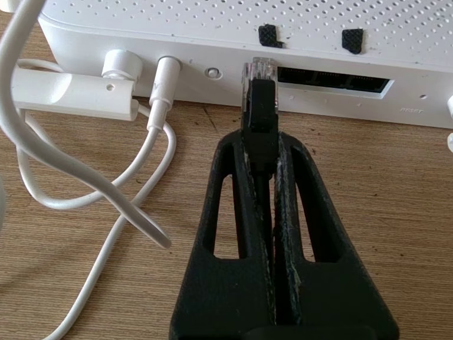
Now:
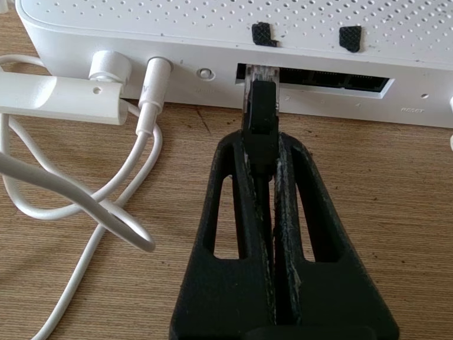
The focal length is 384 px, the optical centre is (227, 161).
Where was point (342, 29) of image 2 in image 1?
[344, 32]
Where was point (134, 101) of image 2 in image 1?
[144, 99]
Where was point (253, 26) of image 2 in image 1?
[260, 28]
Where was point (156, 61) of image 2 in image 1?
[166, 60]
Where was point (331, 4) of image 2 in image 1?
[334, 7]
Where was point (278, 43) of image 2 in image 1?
[284, 45]
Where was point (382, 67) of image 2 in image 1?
[383, 68]
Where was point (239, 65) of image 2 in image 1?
[246, 65]
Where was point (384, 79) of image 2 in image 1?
[385, 80]
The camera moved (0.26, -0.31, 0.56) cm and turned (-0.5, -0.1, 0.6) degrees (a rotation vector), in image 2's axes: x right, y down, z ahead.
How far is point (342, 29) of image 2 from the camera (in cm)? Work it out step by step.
Same point in image 1: (344, 32)
Lens distortion: small
Without the rotation = (344, 32) rotated by (0.5, 0.1, -0.6) degrees = (344, 27)
Shift in x = 344 - 342 = 2 px, too small to triangulate
Depth ≈ 13.6 cm
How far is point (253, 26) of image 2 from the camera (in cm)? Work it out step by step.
Same point in image 1: (260, 28)
Lens distortion: small
Without the rotation = (260, 28) rotated by (0.5, 0.1, -0.6) degrees = (259, 24)
Shift in x = 259 - 253 = 6 px, too small to triangulate
Depth ≈ 13.5 cm
